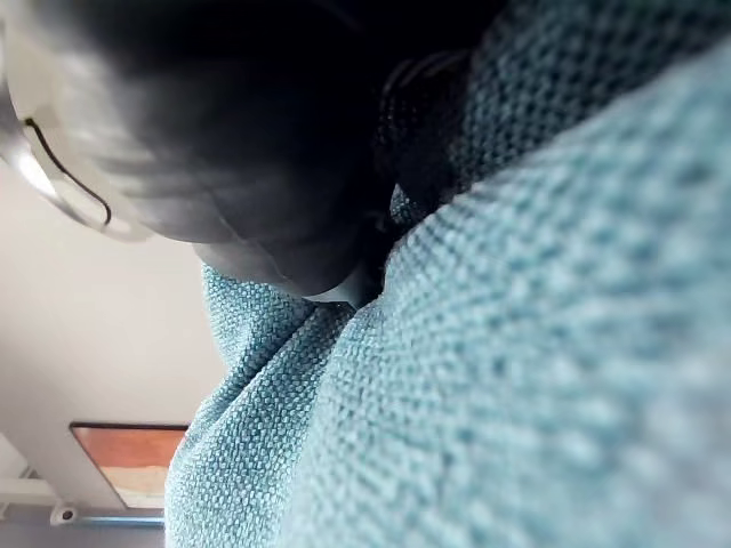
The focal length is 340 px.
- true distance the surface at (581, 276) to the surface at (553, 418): 1.9cm
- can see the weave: True
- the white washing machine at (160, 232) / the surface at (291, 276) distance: Can't see any white washing machine
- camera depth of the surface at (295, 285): 7.4cm
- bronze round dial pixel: Not in this picture
